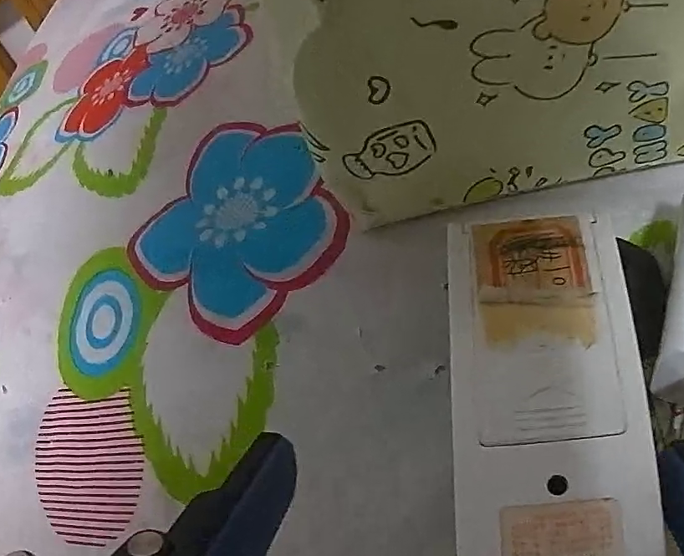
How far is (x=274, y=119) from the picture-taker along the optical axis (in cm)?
20.3

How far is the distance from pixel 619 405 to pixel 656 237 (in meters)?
0.071

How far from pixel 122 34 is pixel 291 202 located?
215 mm

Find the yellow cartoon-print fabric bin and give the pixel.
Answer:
(584, 48)

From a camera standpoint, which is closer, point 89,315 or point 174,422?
point 174,422

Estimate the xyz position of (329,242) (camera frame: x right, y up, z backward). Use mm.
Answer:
(-4, 12, -167)

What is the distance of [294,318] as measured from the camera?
0.158 metres

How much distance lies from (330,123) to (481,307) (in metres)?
0.056

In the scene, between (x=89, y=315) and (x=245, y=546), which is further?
(x=89, y=315)

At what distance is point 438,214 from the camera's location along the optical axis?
159mm

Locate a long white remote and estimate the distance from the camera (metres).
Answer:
(555, 467), 0.093 metres

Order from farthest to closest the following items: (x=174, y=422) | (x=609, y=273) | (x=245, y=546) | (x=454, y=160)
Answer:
(x=174, y=422), (x=454, y=160), (x=609, y=273), (x=245, y=546)

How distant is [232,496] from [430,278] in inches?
3.50

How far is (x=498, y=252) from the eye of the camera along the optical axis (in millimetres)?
122

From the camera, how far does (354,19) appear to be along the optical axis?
89 mm

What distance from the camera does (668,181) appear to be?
0.144 m

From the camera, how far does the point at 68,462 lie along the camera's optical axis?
0.159 meters

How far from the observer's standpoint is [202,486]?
0.142 meters

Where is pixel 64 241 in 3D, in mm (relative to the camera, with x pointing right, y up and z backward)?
(-127, 17, -207)
